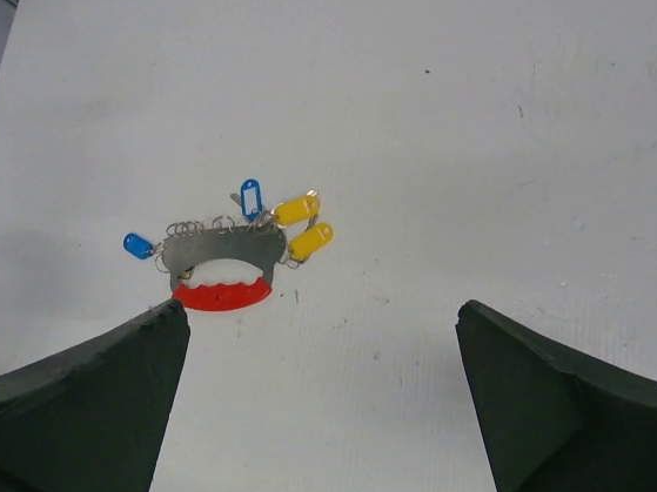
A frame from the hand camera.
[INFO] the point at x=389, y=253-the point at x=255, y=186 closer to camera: The point at x=389, y=253.
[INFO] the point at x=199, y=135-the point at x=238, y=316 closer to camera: The point at x=238, y=316.
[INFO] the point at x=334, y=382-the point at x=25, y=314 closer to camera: The point at x=334, y=382.
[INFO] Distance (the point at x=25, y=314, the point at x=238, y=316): 33.0 centimeters.
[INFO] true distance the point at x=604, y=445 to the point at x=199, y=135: 53.8 centimeters.
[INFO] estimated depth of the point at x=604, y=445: 7.1 centimeters.
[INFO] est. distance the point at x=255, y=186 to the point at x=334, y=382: 22.2 centimeters.
